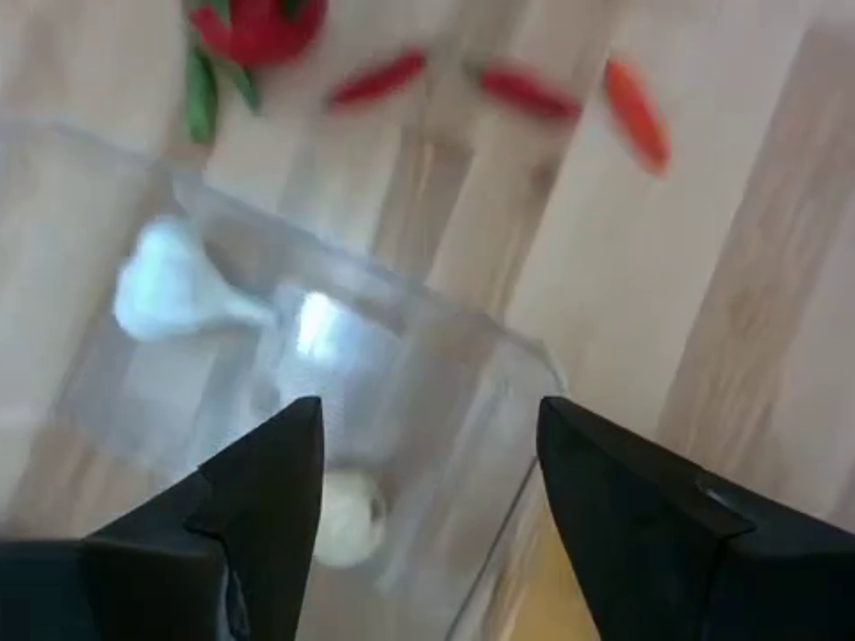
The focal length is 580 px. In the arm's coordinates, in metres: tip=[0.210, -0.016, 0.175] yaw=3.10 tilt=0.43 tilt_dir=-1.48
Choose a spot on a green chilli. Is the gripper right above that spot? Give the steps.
Green chilli: pixel (200, 72)
Going straight down, the gripper lands at: (422, 394)
Offset right in the image ≈ -0.115 m
Offset up in the image ≈ 0.169 m
Image right, in the arm's axes = (cos(yaw), sin(yaw)) = (cos(3.10), sin(3.10)) = (-0.999, 0.042)
Image up, in the arm's axes = (-sin(yaw), cos(yaw)) = (-0.042, -0.999)
Move = offset right × image right + offset up × image up = -0.115 × (-0.999, 0.042) + 0.169 × (-0.042, -0.999) = (0.108, -0.174) m
New position = tip + move = (0.210, -0.016) + (0.108, -0.174) = (0.318, -0.190) m
Length of the move = √(0.108² + (-0.174)²) = 0.205 m
Lined up (within 0.02 m)? 0.205 ≥ 0.02, so no
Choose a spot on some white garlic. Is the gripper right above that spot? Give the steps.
White garlic: pixel (177, 296)
Going straight down, the gripper lands at: (422, 394)
Offset right in the image ≈ -0.109 m
Offset up in the image ≈ 0.045 m
Image right, in the arm's axes = (cos(yaw), sin(yaw)) = (cos(3.10), sin(3.10)) = (-0.999, 0.042)
Image up, in the arm's axes = (-sin(yaw), cos(yaw)) = (-0.042, -0.999)
Move = offset right × image right + offset up × image up = -0.109 × (-0.999, 0.042) + 0.045 × (-0.042, -0.999) = (0.107, -0.050) m
New position = tip + move = (0.210, -0.016) + (0.107, -0.050) = (0.317, -0.066) m
Length of the move = √(0.107² + (-0.050)²) = 0.118 m
Lined up (within 0.02 m)? 0.118 ≥ 0.02, so no
